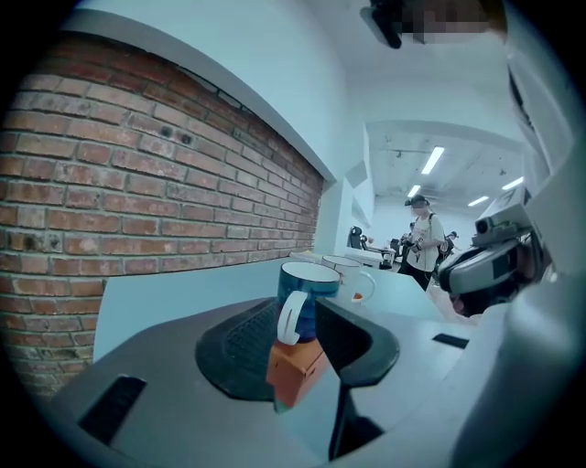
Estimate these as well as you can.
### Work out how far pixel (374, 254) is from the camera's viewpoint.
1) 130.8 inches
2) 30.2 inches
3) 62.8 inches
3

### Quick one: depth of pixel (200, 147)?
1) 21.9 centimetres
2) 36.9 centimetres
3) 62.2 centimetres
2

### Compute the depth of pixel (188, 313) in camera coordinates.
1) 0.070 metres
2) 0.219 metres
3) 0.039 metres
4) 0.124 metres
2

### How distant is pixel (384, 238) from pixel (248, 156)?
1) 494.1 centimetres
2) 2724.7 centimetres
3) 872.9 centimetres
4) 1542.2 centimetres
1

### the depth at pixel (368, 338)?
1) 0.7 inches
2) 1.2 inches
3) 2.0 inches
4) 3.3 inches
3

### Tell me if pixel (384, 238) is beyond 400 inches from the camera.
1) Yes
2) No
2

